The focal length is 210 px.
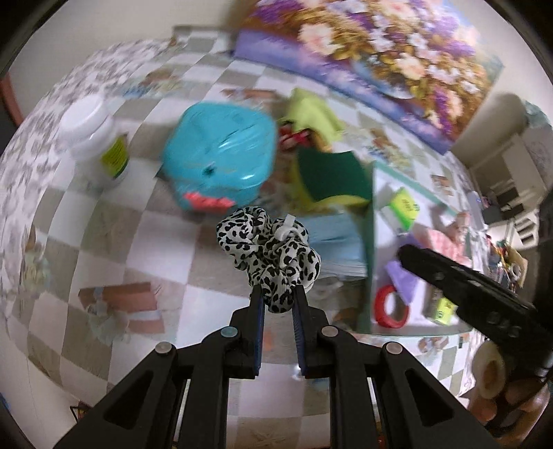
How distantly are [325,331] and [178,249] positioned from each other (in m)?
0.164

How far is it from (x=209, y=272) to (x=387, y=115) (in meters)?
0.493

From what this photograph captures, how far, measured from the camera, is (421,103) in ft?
1.103

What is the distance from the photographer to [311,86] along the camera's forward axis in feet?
1.112

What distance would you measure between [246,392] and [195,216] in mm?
187

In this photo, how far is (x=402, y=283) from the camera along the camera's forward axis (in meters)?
0.217

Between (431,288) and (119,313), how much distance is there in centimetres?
41.7

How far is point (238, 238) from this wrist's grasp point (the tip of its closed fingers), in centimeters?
4.6

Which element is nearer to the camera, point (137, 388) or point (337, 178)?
point (137, 388)

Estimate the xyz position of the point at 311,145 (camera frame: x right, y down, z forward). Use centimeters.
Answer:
(4.6, -11.8, 25.3)

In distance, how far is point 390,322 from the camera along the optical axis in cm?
21.2

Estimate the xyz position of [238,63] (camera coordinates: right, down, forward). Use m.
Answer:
(-0.074, -0.347, 0.314)

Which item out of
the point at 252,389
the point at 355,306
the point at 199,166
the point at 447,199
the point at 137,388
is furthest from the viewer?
the point at 447,199

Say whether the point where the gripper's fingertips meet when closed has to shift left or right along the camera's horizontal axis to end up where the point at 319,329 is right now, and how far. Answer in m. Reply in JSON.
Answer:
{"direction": "right", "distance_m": 0.018}

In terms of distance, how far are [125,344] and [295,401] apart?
7.11 inches

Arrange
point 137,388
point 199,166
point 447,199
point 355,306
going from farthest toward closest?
point 447,199, point 355,306, point 199,166, point 137,388

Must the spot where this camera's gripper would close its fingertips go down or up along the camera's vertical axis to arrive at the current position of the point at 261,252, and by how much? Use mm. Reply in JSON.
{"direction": "up", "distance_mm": 25}

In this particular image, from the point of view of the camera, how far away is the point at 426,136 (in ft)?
1.318

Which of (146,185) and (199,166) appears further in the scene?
(146,185)

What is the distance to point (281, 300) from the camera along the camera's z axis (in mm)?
114

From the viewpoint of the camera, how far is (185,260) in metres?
0.191

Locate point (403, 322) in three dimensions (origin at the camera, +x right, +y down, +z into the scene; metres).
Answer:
(0.162, 0.107, 0.218)

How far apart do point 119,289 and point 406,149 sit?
1.744 feet

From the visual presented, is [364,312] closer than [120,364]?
No

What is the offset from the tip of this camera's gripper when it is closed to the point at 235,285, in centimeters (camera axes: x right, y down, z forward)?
(-3.8, 1.2, 6.7)

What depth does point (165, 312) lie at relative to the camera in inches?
6.72

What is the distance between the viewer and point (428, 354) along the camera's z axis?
0.234m
